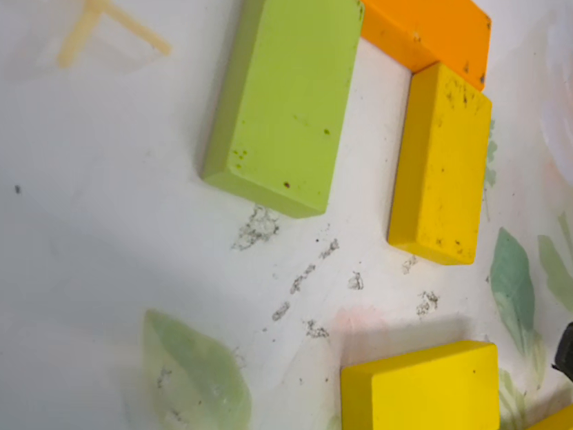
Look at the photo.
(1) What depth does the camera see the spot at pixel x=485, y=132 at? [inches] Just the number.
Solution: 6.4
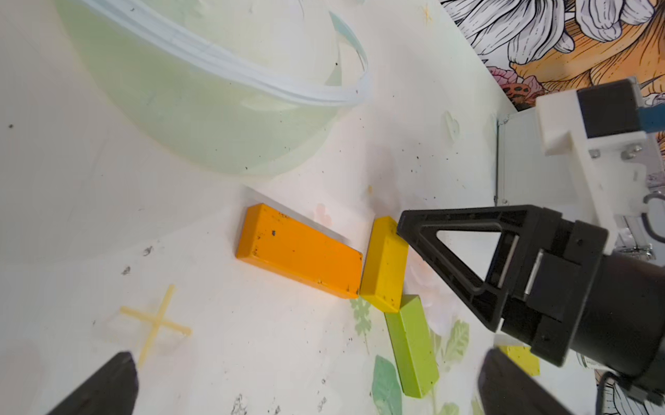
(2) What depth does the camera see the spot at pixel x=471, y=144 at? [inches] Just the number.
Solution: 17.8
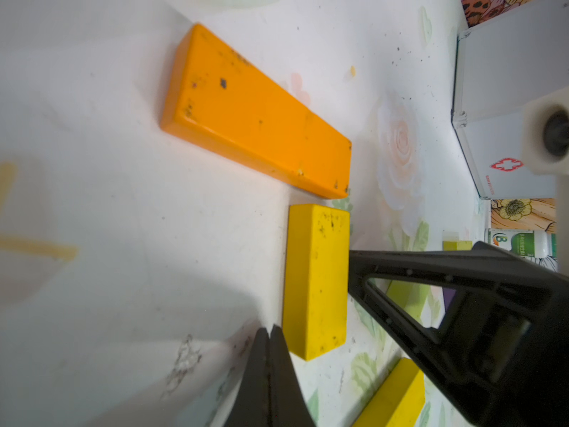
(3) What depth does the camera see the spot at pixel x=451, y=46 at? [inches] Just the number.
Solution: 13.6
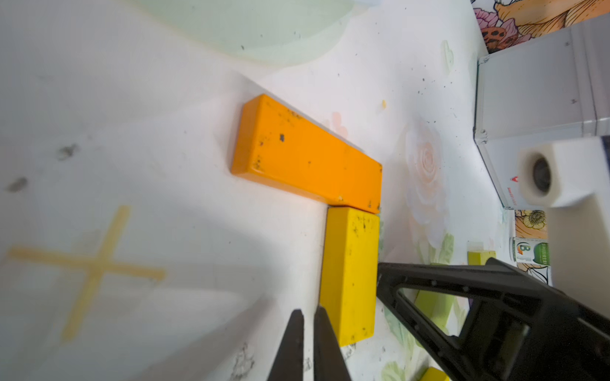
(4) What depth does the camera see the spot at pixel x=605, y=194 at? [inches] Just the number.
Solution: 4.6
